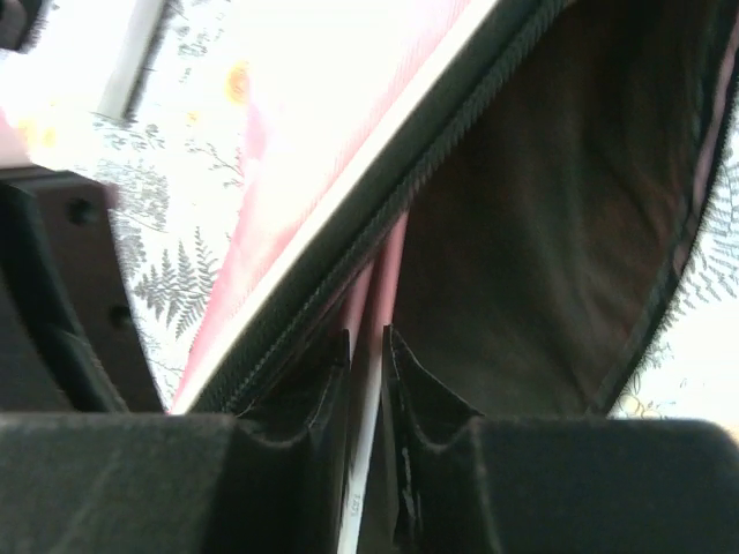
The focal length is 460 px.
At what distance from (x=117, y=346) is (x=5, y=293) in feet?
0.098

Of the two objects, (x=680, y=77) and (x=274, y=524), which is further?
(x=680, y=77)

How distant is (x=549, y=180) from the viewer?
0.761 feet

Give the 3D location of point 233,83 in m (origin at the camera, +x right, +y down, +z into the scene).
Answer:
(-0.100, -0.146, 0.331)

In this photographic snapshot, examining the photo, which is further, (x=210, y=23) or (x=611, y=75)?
(x=210, y=23)

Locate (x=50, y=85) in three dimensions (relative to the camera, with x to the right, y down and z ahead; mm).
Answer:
(-310, -190, 434)

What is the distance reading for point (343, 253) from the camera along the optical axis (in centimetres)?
9.7

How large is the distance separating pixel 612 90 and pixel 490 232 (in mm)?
90

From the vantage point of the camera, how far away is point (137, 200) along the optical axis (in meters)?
0.374

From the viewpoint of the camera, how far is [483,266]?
24.3cm

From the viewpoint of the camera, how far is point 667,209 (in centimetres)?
21.1

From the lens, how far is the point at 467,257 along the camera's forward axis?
246 mm

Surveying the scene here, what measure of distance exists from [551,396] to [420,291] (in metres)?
0.086

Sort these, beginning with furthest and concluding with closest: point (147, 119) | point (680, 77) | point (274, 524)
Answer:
point (147, 119) > point (680, 77) > point (274, 524)

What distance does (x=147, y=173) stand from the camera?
1.214 feet

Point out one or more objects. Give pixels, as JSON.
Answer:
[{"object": "rackets", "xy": [387, 278]}]

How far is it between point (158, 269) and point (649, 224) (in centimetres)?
33.7

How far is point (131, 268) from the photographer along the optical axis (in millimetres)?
377
